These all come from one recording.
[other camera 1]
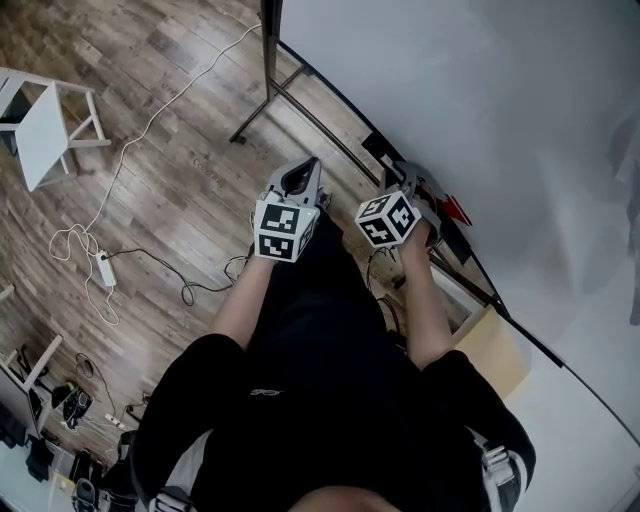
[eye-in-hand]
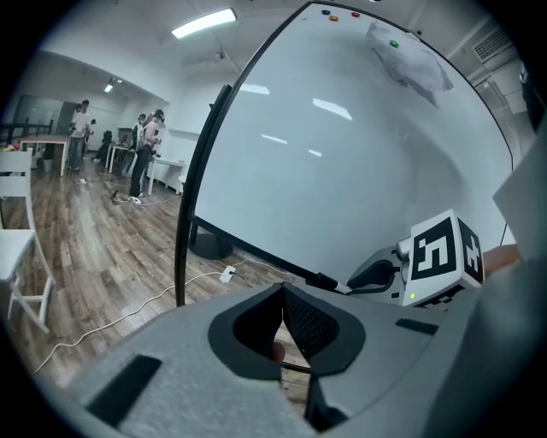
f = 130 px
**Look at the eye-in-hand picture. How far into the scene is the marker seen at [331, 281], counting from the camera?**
198mm

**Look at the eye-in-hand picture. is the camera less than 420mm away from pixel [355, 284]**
yes

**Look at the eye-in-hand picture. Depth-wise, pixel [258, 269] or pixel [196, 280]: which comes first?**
pixel [196, 280]

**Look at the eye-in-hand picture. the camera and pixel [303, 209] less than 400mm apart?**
yes

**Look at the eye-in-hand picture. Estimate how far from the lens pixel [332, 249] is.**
232mm

